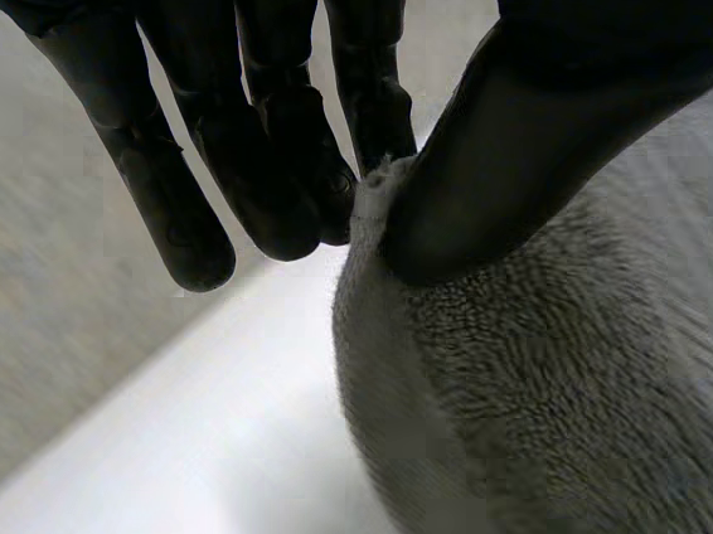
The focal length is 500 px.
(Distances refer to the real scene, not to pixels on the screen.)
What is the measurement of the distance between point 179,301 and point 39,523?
0.254 m

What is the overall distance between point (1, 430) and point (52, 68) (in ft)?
1.196

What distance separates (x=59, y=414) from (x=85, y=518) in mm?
197

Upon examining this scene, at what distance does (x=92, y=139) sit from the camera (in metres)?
0.511

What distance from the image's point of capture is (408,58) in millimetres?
716

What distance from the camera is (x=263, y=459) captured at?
314 millimetres

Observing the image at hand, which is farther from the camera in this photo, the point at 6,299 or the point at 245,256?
the point at 245,256

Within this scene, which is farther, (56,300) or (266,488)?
(56,300)

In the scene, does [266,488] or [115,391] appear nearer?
[266,488]

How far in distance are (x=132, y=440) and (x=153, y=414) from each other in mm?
26

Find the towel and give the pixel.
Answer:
(547, 392)

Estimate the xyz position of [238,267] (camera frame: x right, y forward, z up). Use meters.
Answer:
(-0.142, 0.593, -0.001)

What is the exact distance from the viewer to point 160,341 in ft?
1.804

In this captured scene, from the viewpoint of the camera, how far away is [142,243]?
0.538 metres

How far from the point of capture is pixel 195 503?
1.000ft

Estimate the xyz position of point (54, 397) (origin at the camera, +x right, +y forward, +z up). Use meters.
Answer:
(-0.311, 0.496, -0.135)

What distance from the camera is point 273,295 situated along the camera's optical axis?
20.09 inches

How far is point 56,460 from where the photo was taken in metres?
0.453
